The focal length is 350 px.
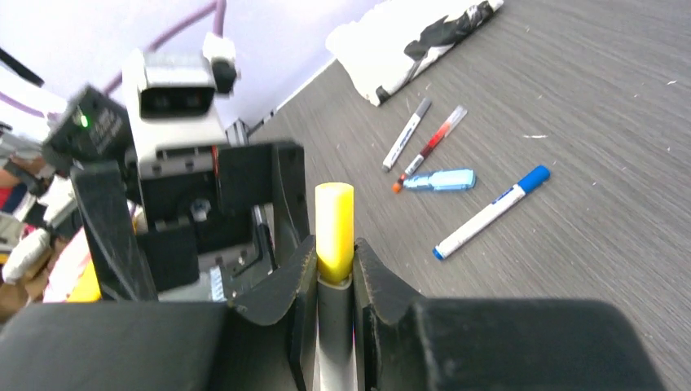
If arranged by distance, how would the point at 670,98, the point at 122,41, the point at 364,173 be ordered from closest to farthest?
the point at 670,98
the point at 364,173
the point at 122,41

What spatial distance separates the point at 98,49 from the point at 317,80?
0.41 metres

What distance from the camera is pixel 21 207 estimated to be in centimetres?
138.9

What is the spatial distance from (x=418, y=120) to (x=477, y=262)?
22.4cm

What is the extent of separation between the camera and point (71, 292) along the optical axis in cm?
75.1

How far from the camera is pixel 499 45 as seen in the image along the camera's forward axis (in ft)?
1.58

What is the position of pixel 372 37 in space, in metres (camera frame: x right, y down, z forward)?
(0.055, -0.286, 0.617)

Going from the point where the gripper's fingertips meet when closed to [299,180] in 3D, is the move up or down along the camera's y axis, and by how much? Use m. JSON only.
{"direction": "up", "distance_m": 0.032}

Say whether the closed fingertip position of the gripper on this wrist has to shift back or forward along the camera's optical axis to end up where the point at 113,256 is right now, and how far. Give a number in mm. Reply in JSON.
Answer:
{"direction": "forward", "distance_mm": 39}

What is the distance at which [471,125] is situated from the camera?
44.5 cm

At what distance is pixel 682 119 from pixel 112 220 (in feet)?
1.51

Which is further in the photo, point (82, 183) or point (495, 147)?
point (495, 147)

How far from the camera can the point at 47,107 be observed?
13.68 inches

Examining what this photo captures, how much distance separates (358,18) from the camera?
0.75 meters

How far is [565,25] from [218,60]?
0.44 meters

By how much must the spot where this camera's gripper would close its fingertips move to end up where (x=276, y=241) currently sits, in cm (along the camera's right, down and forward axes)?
(-4.6, 1.3, 11.6)

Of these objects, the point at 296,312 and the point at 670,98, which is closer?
the point at 296,312

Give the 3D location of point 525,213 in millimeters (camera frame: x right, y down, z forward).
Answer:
(188, 13, 357)

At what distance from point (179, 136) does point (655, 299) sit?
370mm

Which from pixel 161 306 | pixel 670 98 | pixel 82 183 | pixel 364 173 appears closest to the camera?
pixel 161 306

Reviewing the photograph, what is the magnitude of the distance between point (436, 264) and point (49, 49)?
0.74m

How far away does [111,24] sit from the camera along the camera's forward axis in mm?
622

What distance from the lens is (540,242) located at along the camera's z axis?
33.7 cm

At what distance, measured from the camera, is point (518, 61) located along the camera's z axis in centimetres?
45.0

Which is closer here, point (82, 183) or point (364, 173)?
point (82, 183)

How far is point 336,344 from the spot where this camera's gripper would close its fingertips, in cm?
4.5

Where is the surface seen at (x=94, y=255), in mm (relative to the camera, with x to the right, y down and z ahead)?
(-144, 32, 204)
